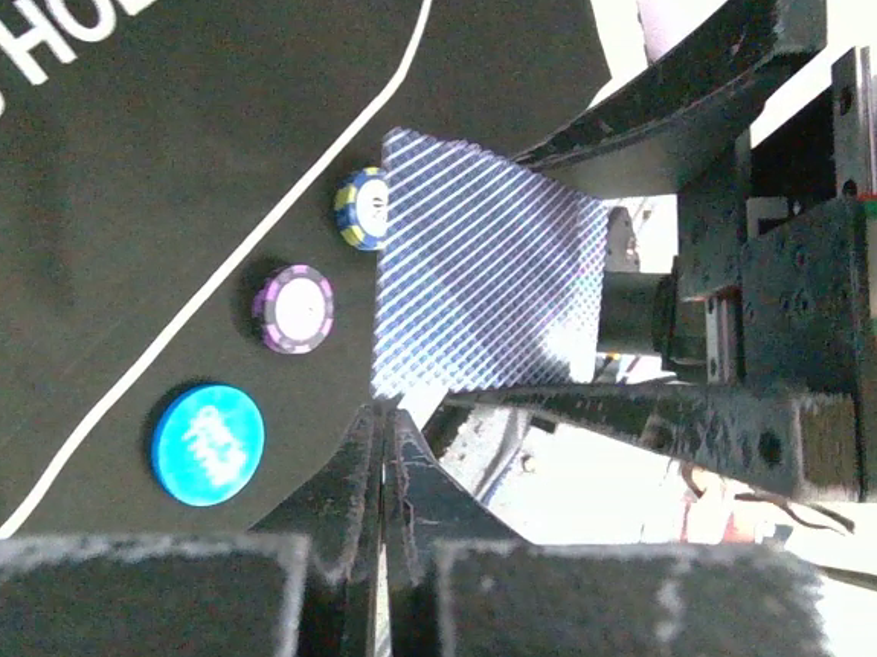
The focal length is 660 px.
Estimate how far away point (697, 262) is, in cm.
20.3
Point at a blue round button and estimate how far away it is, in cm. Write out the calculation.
Pixel: (206, 445)
Edges: (208, 384), (208, 505)
Span in pixels = 505 - 384 = 121 px
Real span ≈ 5.0 cm
Distance = focal length · real span / span in pixels = 660 · 5.0 / 121 = 27.3 cm
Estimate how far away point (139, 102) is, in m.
0.241
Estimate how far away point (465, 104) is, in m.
0.390
